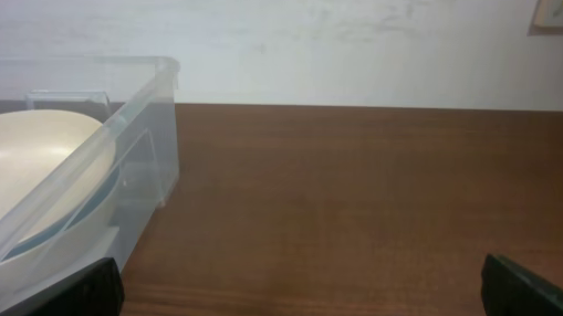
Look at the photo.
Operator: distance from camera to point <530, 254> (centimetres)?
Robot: 32.5 centimetres
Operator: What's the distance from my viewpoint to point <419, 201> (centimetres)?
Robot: 39.4 centimetres
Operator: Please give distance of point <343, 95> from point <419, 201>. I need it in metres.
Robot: 0.273 metres
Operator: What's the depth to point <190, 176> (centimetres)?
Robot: 44.4 centimetres
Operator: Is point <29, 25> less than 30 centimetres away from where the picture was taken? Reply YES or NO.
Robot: NO
